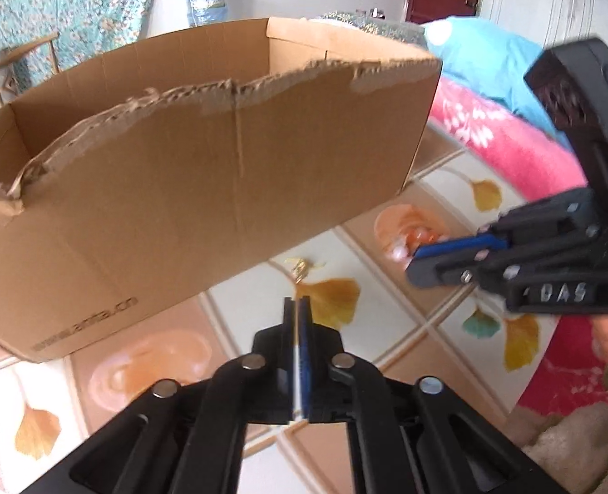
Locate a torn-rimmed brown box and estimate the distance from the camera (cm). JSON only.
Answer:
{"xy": [182, 170], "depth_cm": 8.9}

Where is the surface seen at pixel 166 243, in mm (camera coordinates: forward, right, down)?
(107, -58, -1)

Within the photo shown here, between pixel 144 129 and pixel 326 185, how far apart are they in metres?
0.098

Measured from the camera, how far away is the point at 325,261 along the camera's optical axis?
0.548ft

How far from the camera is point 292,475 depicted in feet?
0.302

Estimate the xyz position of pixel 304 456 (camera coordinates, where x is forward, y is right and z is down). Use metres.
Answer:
(0.098, 0.001, 0.093)

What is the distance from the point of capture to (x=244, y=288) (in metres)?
0.151

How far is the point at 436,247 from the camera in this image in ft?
0.490

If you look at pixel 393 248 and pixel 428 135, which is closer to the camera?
pixel 393 248

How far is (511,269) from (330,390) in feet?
0.286

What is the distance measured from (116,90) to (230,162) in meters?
0.217

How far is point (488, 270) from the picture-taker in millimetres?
109

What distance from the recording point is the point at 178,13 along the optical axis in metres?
1.106

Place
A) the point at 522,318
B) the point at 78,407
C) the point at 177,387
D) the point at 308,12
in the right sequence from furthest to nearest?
the point at 308,12 → the point at 522,318 → the point at 78,407 → the point at 177,387

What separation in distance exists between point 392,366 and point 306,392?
0.074 metres

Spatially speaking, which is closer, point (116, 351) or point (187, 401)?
point (187, 401)

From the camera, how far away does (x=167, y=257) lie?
0.372ft

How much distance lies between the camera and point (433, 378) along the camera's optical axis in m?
0.068
